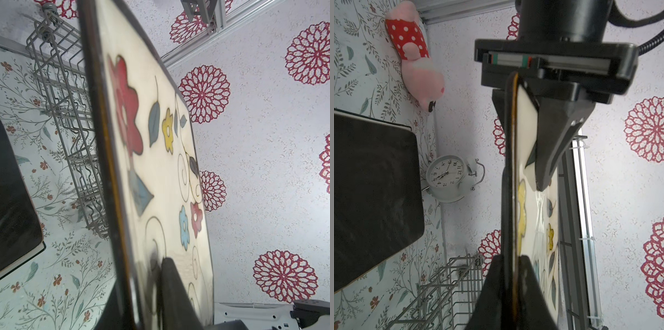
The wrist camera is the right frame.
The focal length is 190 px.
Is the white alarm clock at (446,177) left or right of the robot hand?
Left.
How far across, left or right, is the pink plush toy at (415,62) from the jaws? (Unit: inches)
8.0 inches to the left.
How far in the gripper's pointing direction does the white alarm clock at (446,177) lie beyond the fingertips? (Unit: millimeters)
Approx. 339 millimeters.
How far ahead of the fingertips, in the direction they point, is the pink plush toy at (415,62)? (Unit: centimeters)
Approx. 38.4 centimeters.
